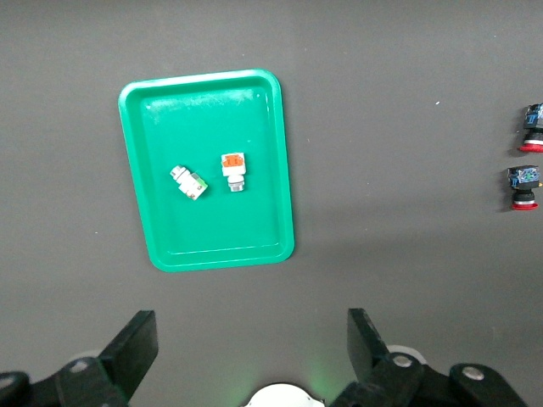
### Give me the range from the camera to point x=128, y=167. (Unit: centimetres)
58.1 centimetres

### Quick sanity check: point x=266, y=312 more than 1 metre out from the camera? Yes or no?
no

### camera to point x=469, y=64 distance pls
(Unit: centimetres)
54.0 centimetres

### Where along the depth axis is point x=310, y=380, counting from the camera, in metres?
0.694 metres

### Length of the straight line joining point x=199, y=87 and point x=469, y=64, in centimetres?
44.8 centimetres

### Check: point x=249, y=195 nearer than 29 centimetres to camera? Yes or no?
no

